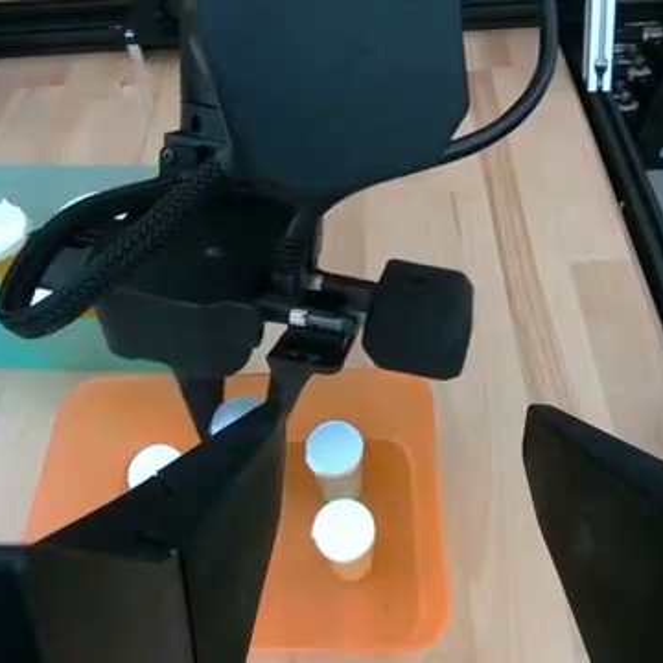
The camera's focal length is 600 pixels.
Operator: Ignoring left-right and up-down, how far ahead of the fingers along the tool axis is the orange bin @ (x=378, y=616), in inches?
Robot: 5.3 in.
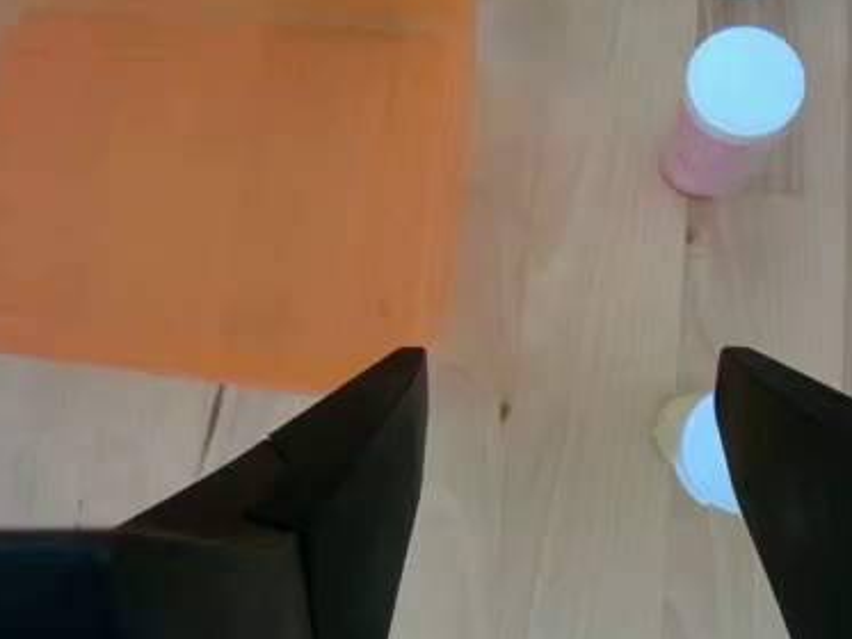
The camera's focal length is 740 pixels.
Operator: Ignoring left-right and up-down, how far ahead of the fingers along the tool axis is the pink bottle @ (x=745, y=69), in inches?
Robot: 3.0 in.
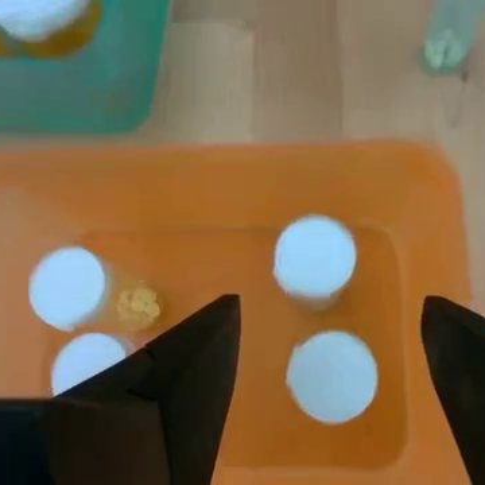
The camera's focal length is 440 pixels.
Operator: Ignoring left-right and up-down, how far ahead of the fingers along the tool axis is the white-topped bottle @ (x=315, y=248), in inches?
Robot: 1.4 in.
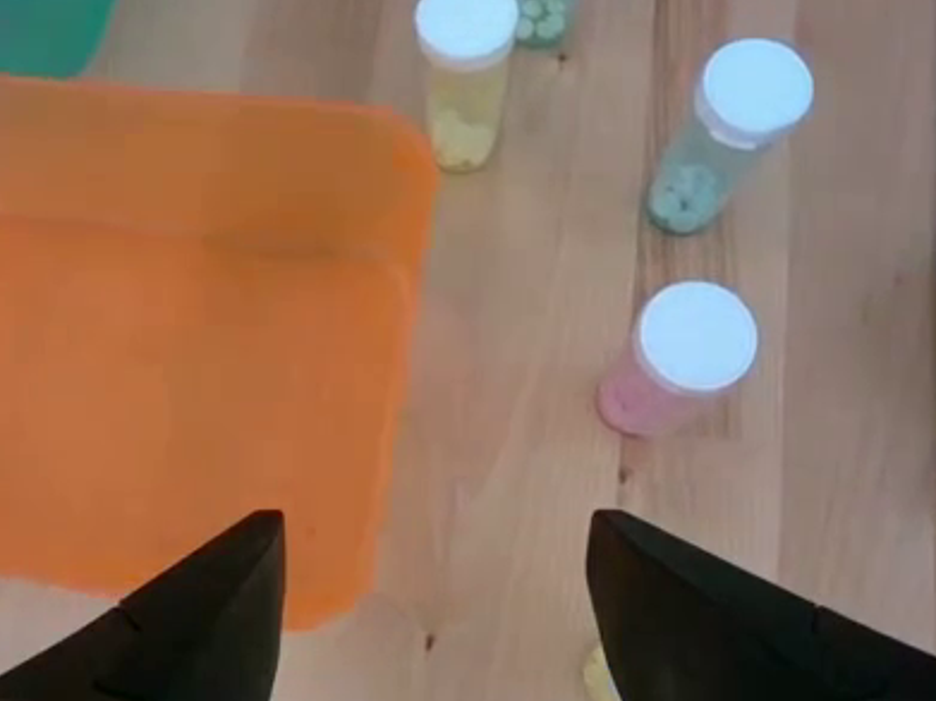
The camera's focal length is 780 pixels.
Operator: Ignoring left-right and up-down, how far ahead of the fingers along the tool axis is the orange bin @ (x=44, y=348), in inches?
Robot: 6.1 in.
